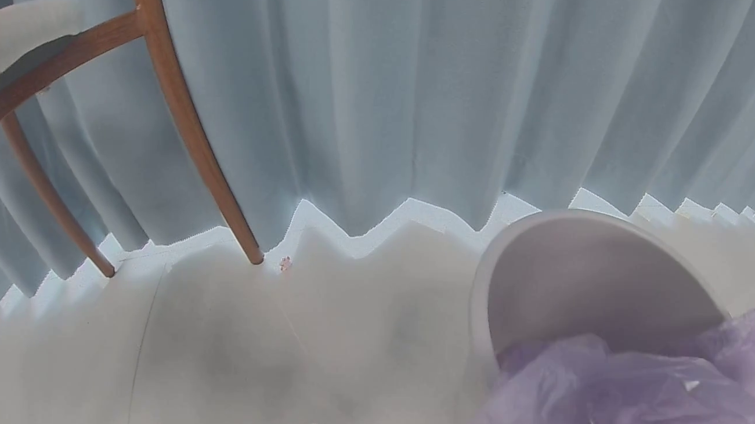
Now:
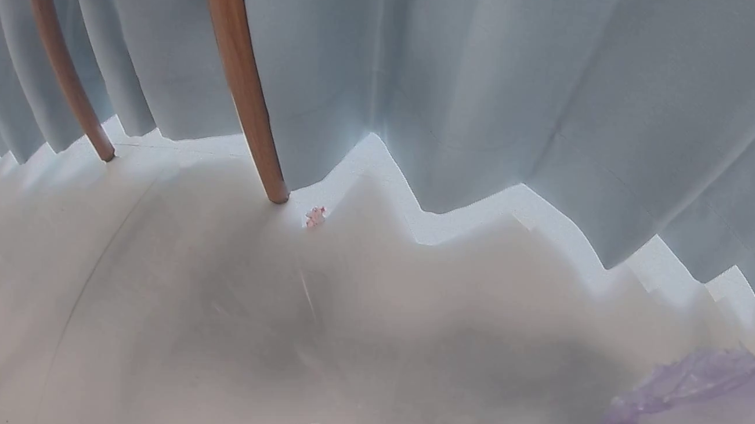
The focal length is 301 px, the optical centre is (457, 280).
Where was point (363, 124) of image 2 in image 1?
[295, 196]
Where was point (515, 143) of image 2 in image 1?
[390, 177]
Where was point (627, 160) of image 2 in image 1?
[458, 161]
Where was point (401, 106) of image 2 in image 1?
[315, 178]
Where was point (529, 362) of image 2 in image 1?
[443, 301]
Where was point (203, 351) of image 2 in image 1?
[244, 362]
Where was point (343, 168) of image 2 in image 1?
[291, 228]
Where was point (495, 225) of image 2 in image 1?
[400, 230]
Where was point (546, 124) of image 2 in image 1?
[406, 158]
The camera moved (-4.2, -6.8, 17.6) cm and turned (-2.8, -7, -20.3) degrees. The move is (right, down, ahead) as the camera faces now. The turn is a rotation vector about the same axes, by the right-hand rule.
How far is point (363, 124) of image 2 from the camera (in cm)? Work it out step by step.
Match in image 1: (295, 196)
Lens distortion: too large to triangulate
Estimated depth ≈ 33.0 cm
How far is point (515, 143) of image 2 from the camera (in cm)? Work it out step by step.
Match in image 1: (390, 177)
Lens distortion: too large to triangulate
Estimated depth ≈ 28.4 cm
